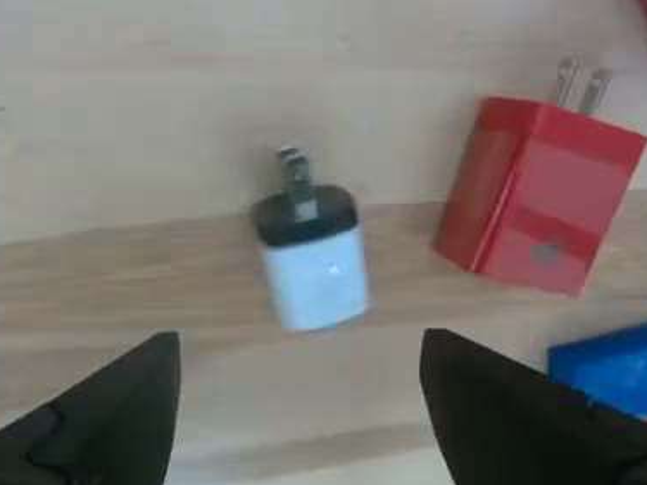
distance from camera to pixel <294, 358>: 20.4cm.
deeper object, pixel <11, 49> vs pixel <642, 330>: Pixel <642, 330>.
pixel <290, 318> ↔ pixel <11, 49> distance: 10.9cm.
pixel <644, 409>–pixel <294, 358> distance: 15.1cm.
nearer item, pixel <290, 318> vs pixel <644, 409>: Pixel <290, 318>.
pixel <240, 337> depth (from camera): 19.4cm.
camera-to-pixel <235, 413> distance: 20.4cm.
